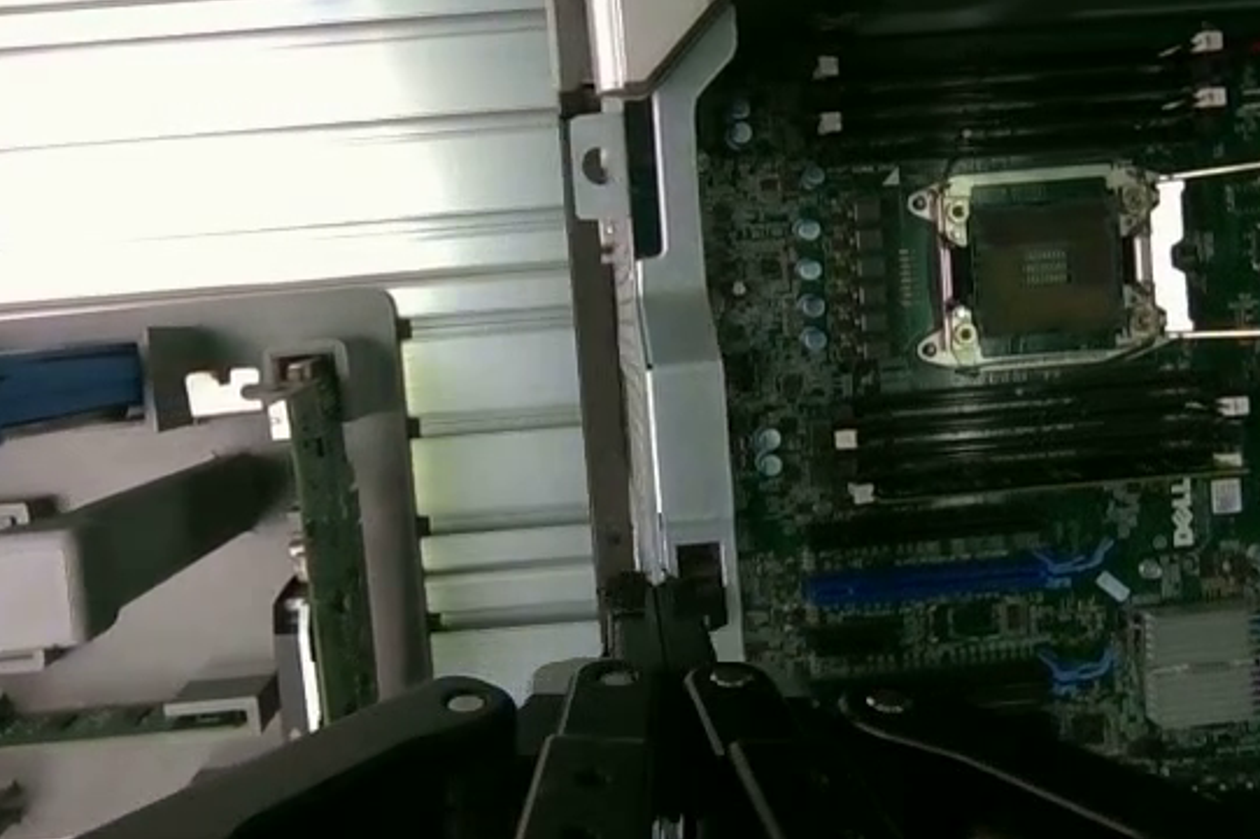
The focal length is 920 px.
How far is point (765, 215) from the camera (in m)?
0.348
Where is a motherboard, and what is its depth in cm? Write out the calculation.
Location: (1032, 292)
Opposite edges: (1024, 31), (1024, 711)
Apparent size = 711 - 31 = 680 px
True size ≈ 26.2 cm
Depth = focal length · true size / apparent size = 920 · 26.2 / 680 = 35.4 cm
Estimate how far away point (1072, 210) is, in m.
0.348
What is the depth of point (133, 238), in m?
0.365
